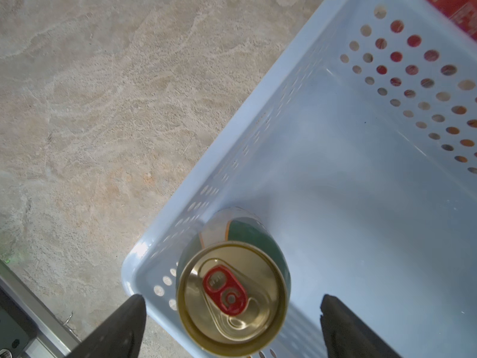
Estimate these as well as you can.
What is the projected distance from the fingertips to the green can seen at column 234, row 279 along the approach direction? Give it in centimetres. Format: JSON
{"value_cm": 0.8}
